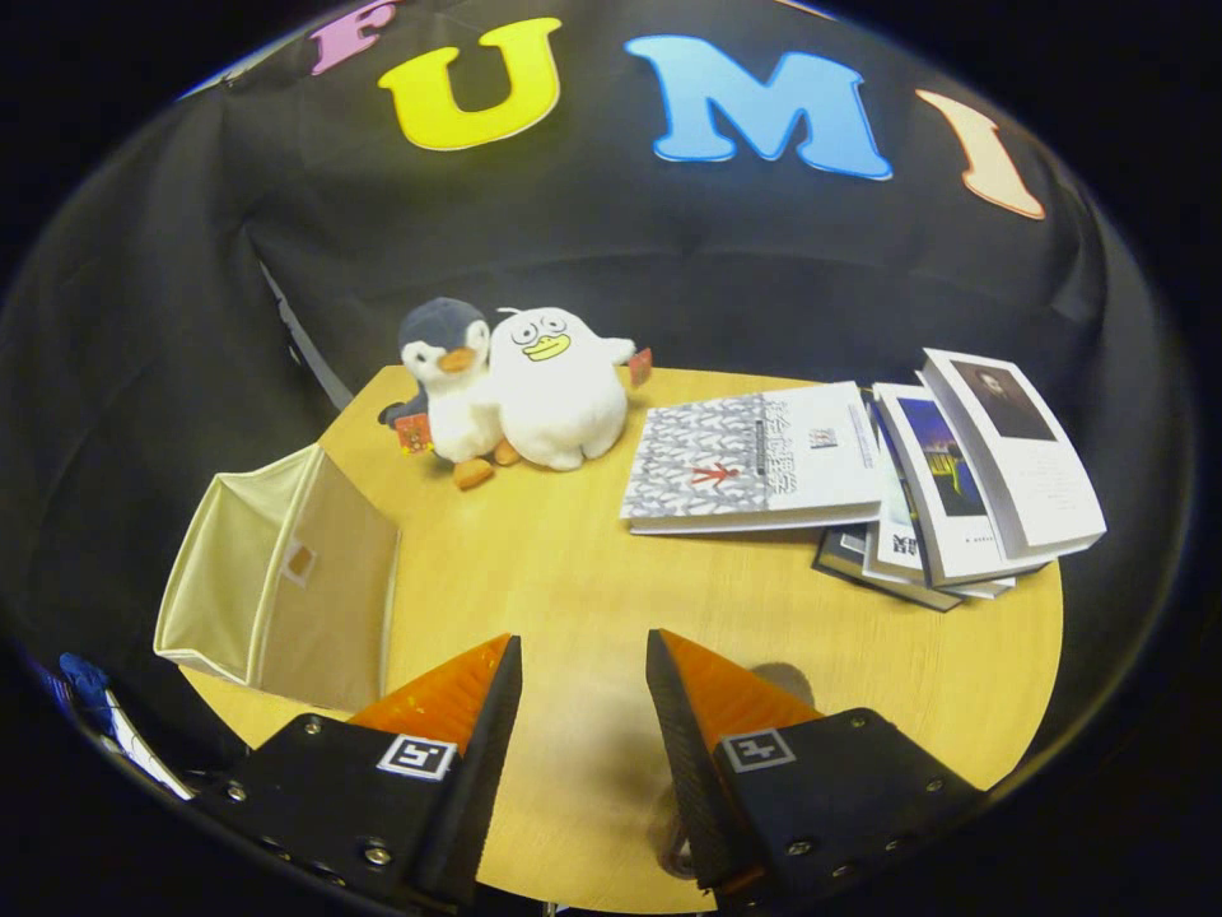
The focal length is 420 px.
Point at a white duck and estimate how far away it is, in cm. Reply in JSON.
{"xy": [556, 389], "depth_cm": 41.9}
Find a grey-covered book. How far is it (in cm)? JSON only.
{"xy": [754, 459], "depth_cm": 36.5}
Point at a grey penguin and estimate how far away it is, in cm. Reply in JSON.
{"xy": [449, 382], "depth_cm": 42.8}
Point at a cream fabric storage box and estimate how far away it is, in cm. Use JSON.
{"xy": [283, 580], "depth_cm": 26.2}
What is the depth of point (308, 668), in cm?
25.6
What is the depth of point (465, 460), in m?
0.488
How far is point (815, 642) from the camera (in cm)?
29.7
